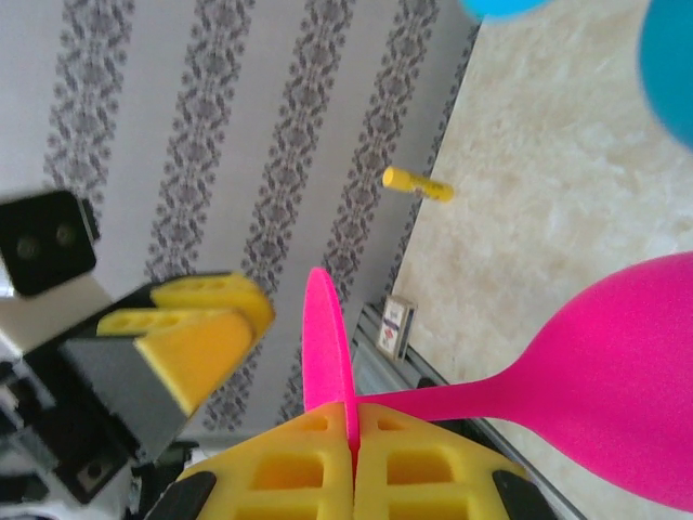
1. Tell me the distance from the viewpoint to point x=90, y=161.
about 54.8 centimetres
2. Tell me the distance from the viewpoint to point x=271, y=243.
about 67.7 centimetres
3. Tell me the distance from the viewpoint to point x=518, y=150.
about 51.1 centimetres
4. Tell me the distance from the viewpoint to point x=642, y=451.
about 10.4 centimetres
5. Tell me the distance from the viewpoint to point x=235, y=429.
about 76.8 centimetres
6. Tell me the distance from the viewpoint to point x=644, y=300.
about 11.3 centimetres
